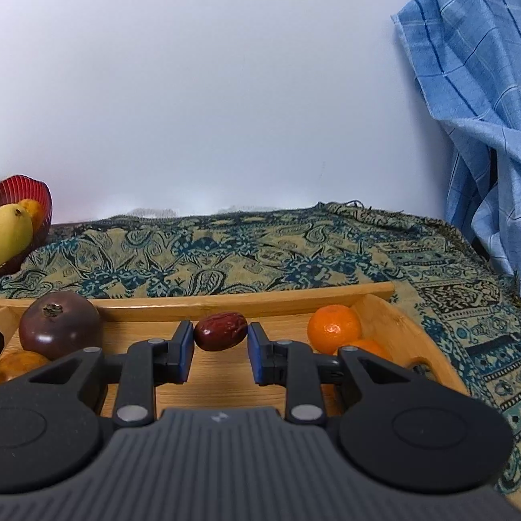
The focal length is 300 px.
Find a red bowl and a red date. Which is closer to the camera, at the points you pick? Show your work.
Red bowl: pixel (16, 188), depth: about 43.5 cm
Red date: pixel (219, 332), depth: about 13.9 cm
Depths: 13.9 < 43.5
Closer: red date
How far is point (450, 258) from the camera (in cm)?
30.9
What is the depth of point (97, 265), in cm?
34.4
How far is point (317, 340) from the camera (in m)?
0.186
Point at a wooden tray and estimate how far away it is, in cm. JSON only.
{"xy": [221, 380], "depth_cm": 18.3}
